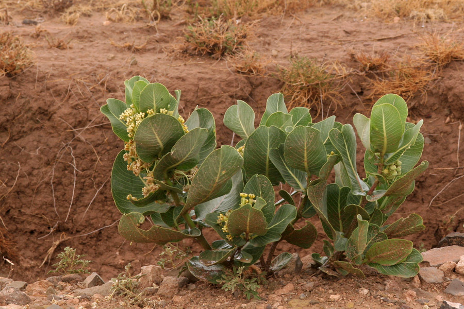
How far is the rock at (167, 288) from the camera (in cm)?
219.9
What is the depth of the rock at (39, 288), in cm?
261.1
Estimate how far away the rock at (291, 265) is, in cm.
230.7
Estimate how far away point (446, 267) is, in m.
2.22
